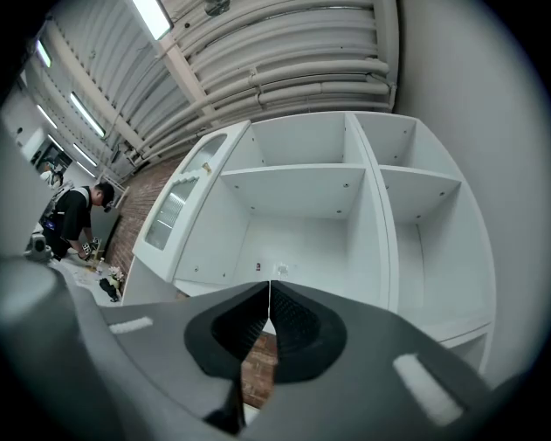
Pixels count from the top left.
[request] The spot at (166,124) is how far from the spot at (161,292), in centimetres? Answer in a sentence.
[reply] The segment joining the spot at (161,292) and the spot at (166,124) has a length of 177.1 cm.
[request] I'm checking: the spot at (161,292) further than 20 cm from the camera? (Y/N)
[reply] Y
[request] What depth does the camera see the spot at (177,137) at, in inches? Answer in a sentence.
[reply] Along the camera's viewing axis, the spot at (177,137) is 49.4 in out.
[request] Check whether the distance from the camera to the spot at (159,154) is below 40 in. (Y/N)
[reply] N
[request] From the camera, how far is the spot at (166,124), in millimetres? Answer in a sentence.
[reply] In this image, the depth of the spot at (166,124) is roughly 1072 mm.
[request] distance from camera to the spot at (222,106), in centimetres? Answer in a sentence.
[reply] From where the picture was taken, the spot at (222,106) is about 95.9 cm away.
